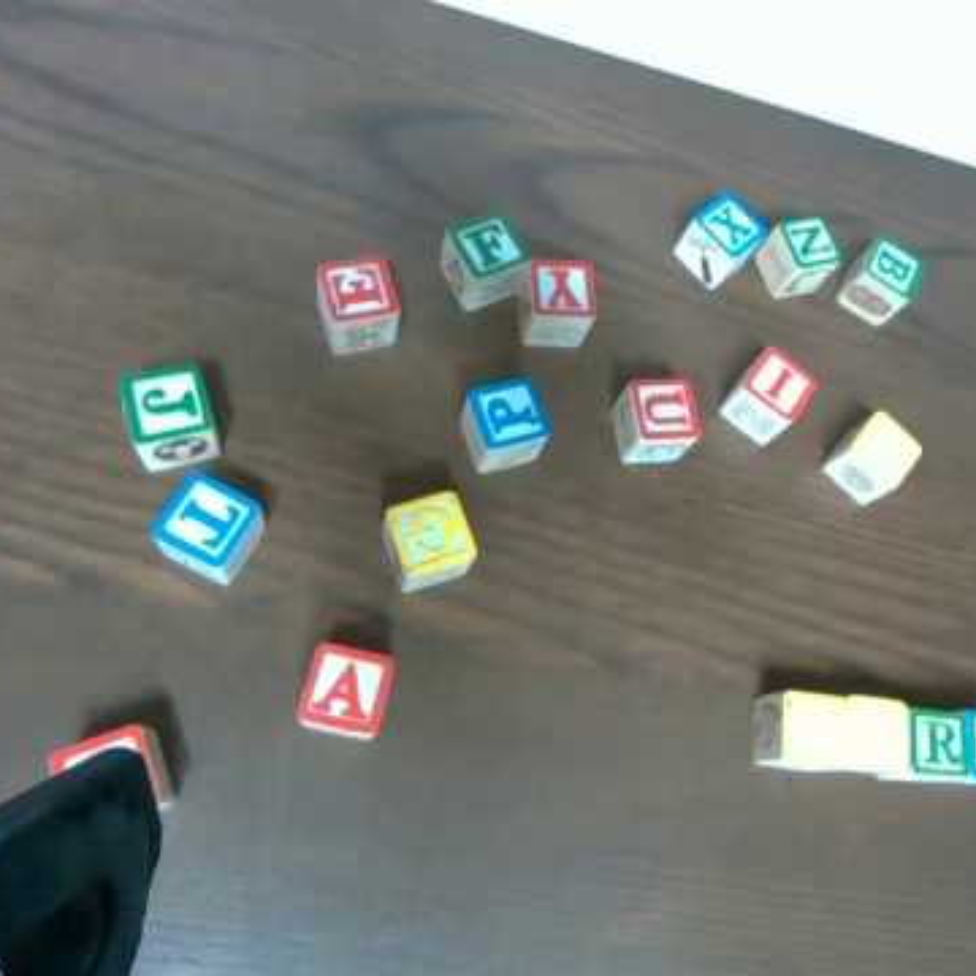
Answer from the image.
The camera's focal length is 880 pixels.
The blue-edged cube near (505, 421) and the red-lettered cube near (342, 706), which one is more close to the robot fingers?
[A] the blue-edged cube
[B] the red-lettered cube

B

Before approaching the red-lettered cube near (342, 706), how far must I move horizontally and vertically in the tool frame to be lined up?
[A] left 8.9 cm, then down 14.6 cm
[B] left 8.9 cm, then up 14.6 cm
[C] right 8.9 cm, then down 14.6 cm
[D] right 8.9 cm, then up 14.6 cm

A

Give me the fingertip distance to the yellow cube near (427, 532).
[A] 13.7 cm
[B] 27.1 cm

B

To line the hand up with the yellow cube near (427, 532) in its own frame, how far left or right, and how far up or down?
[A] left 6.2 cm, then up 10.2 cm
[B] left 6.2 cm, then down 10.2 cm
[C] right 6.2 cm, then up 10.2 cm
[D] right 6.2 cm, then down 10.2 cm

B

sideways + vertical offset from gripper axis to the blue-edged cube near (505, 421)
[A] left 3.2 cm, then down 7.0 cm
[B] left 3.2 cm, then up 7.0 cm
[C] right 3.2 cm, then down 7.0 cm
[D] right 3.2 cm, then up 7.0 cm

A

